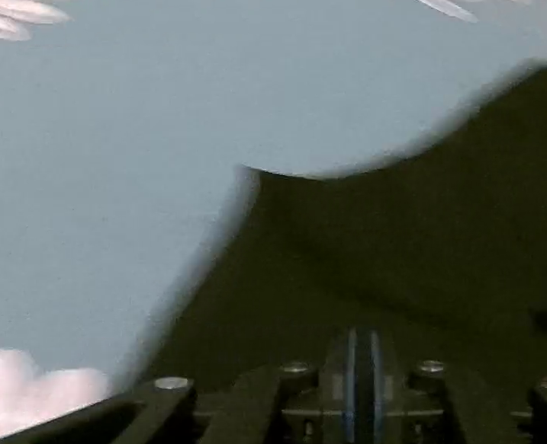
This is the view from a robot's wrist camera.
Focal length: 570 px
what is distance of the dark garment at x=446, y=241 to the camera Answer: 24.6 centimetres
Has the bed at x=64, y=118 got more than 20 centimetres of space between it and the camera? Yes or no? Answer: yes
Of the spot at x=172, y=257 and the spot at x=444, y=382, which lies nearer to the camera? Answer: the spot at x=444, y=382
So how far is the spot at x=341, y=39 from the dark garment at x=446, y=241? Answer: 18.1 centimetres
